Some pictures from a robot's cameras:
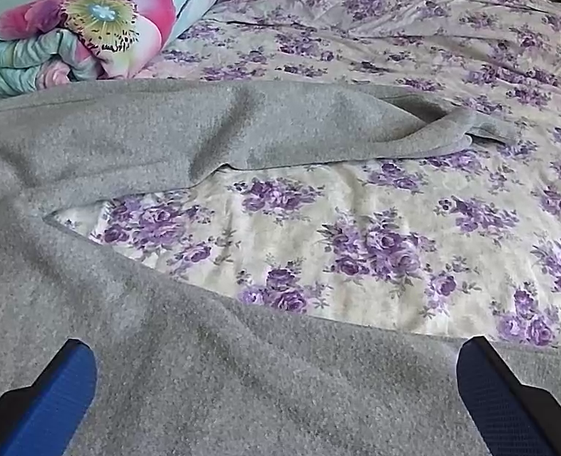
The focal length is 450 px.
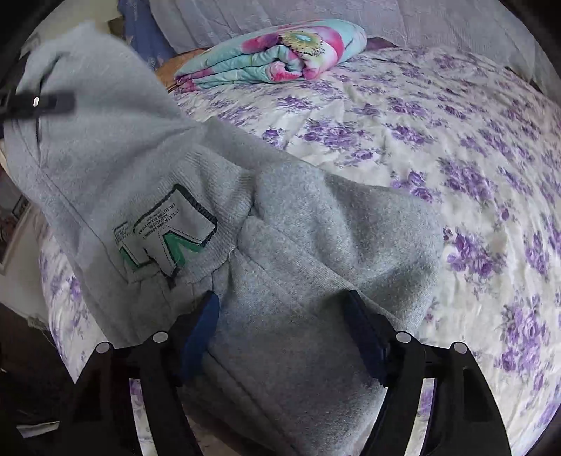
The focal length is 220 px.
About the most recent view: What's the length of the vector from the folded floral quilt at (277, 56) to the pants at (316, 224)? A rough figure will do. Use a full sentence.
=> The actual distance between the folded floral quilt at (277, 56) and the pants at (316, 224) is close to 39 centimeters.
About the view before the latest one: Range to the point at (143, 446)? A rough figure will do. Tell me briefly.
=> The point at (143, 446) is at a depth of 18 centimeters.
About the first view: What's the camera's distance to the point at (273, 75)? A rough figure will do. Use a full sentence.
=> Seen from the camera, the point at (273, 75) lies at a depth of 53 centimeters.
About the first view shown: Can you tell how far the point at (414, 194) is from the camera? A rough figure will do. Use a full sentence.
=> The estimated depth of the point at (414, 194) from the camera is 34 centimeters.
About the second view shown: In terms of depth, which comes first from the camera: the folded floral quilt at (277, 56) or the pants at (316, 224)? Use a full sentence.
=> Looking at the folded floral quilt at (277, 56) and the pants at (316, 224), the camera sits closer to the pants.
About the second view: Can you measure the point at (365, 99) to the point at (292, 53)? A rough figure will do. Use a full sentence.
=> The point at (365, 99) and the point at (292, 53) sit about 17 centimeters from each other.
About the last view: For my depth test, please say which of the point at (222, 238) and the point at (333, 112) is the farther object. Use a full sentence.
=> Between the point at (222, 238) and the point at (333, 112), the greater distance from the camera belongs to the point at (333, 112).
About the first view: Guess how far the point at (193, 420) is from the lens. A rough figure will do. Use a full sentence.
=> From the lens, the point at (193, 420) is about 19 centimeters away.
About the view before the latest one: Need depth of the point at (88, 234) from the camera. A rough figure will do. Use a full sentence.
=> From the lens, the point at (88, 234) is about 29 centimeters away.
